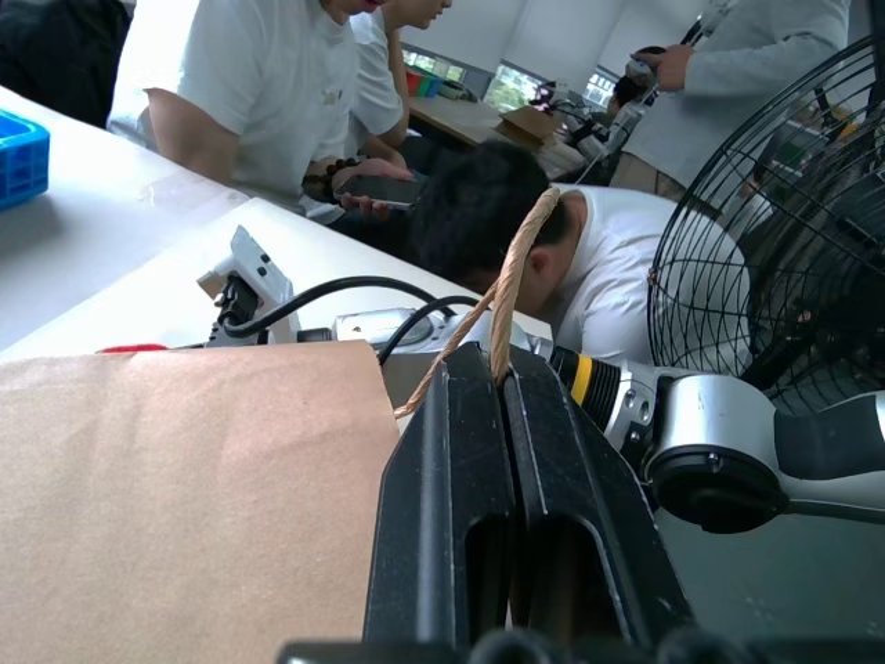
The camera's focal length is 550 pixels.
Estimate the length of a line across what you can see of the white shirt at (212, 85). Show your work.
Physical size ≈ 33.8 cm
Edge pixels: (121, 67), (349, 112)
Apparent size = sqrt((349 - 121)^2 + (112 - 67)^2) = 232 px
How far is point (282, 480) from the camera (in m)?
0.128
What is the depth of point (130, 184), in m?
0.550
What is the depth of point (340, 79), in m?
0.874
